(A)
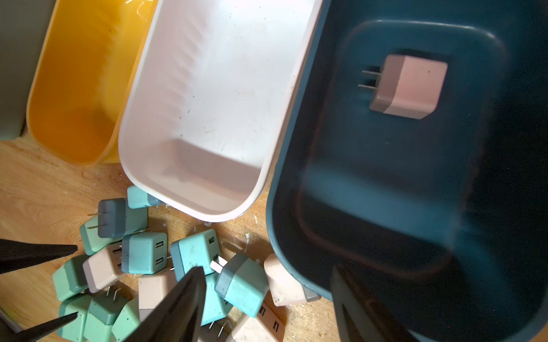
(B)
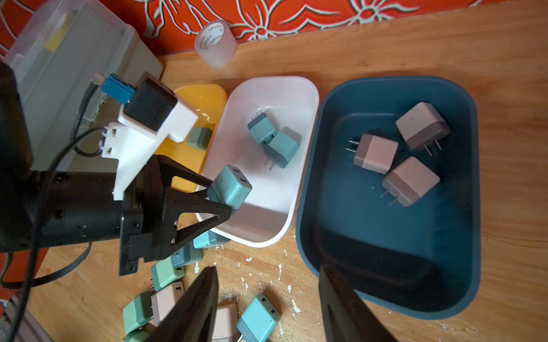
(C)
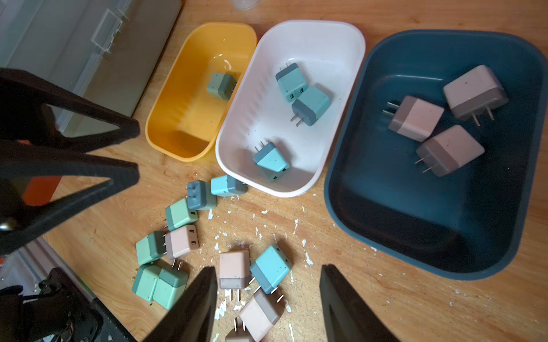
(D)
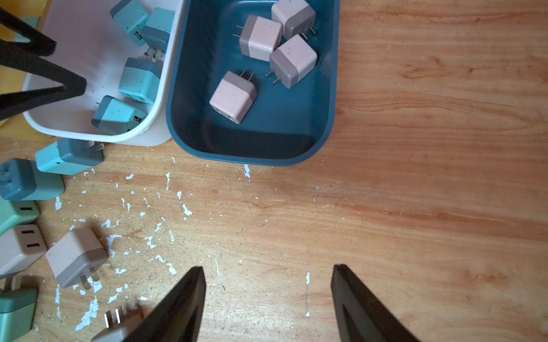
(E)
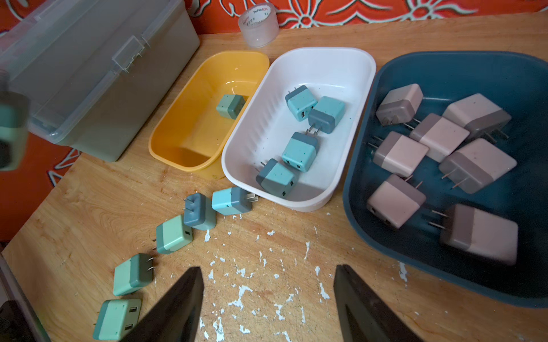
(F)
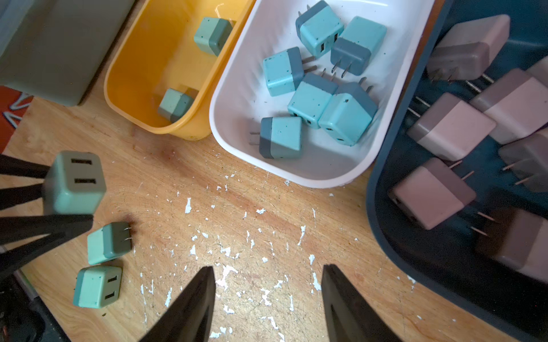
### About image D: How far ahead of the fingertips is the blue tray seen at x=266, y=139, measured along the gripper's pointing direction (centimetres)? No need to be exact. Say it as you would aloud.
seventeen centimetres

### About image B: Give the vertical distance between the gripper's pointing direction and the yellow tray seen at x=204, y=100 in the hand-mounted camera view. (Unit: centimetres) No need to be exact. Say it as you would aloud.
up: two centimetres

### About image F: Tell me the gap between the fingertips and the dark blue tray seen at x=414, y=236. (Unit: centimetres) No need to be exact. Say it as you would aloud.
sixteen centimetres

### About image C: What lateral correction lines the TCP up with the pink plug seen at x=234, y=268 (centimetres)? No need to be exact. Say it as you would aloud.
left: five centimetres

